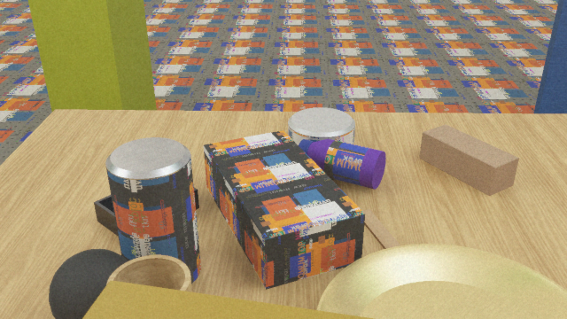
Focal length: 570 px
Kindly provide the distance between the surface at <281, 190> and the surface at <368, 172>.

about 0.126 m

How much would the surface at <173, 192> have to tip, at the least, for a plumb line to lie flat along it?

about 0°

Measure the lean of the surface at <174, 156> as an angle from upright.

about 89°

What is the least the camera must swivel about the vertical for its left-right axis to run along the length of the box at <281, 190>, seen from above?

about 67°

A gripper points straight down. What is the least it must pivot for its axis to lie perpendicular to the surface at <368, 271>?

about 33°

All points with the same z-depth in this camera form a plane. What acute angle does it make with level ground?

about 62°

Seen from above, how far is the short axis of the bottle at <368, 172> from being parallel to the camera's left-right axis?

about 62°

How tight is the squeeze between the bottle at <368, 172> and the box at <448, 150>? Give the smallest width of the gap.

about 0.069 m

